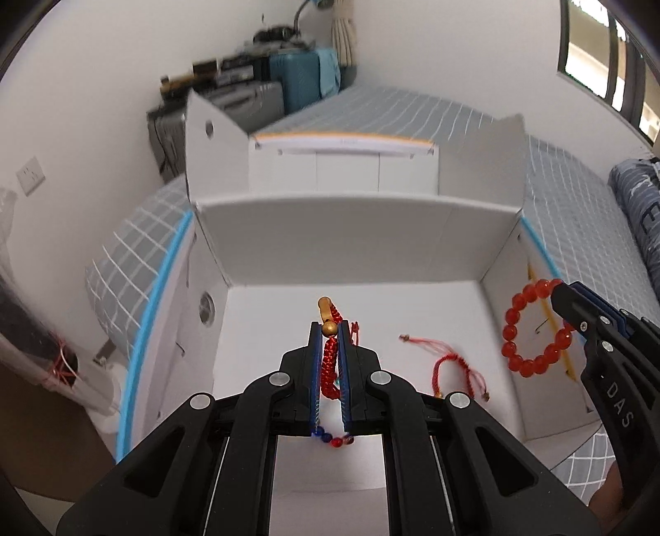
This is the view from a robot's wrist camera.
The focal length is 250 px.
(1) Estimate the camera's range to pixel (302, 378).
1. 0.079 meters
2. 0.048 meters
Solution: 1
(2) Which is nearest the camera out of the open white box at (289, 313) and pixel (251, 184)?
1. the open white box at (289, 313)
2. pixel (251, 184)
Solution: 1
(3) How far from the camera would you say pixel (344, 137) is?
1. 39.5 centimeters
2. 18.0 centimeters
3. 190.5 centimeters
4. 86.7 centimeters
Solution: 1
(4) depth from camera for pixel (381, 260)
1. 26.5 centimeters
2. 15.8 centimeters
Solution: 1
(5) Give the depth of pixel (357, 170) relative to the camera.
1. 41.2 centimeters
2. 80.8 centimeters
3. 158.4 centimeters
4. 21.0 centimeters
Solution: 1
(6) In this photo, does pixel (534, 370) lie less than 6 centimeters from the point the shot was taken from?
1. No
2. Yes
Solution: 1
